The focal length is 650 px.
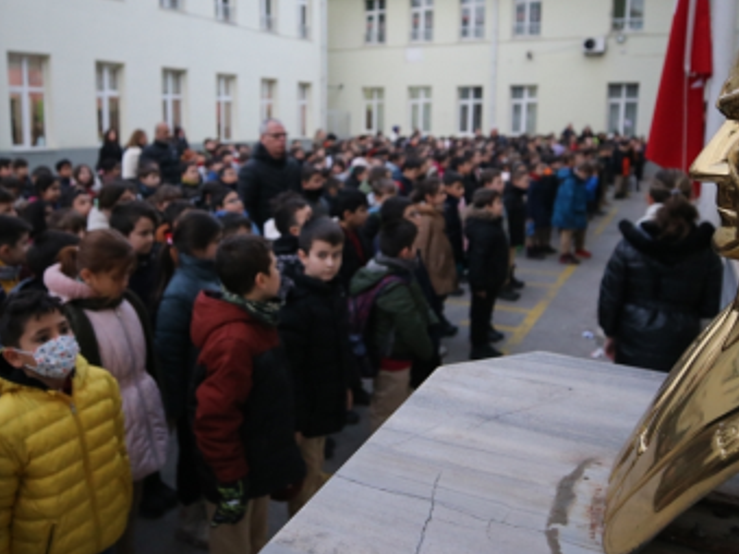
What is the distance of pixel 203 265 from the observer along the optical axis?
10.5ft

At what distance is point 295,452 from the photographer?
257 centimetres

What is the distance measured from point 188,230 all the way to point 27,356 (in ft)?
4.27

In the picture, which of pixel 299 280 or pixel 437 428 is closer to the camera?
pixel 437 428

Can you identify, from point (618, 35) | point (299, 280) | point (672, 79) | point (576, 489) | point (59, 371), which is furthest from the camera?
point (618, 35)

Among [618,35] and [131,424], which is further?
[618,35]

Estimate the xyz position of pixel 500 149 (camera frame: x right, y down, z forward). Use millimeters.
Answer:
(2850, -2833, 14057)

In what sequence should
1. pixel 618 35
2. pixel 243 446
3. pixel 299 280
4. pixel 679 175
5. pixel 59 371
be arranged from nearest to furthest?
pixel 59 371, pixel 243 446, pixel 299 280, pixel 679 175, pixel 618 35

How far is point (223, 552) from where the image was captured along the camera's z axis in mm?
2470

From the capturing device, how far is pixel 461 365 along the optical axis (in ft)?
7.67

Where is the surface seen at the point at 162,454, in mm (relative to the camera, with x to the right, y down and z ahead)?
(-911, 765, 2883)

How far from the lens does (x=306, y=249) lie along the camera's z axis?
3033mm

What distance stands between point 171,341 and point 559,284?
6.16 meters

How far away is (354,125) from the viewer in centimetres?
2469

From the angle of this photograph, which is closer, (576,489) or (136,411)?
(576,489)

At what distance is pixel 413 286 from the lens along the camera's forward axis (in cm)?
371

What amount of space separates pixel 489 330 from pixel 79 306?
12.9ft

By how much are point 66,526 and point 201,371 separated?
66cm

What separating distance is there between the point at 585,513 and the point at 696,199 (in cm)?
637

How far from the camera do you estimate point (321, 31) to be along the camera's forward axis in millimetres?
21286

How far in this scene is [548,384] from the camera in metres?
2.14

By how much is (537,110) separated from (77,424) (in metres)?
22.1

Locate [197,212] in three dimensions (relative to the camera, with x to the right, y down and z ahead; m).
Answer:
(-0.88, -0.33, 3.23)
